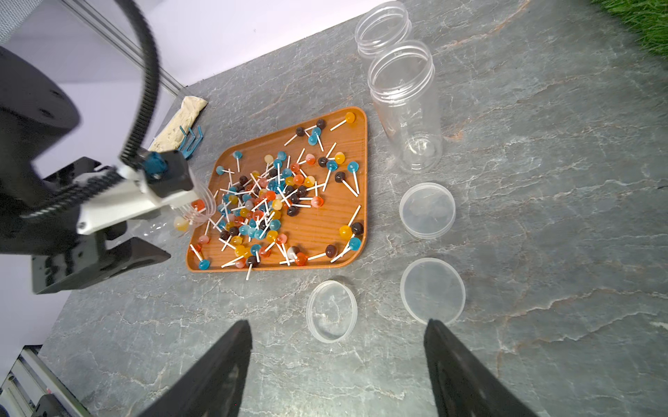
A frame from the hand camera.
Q1. in camera coordinates (x right, y down, z forward), what is the position of the jar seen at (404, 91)? use mm.
A1. 54, -80, 182

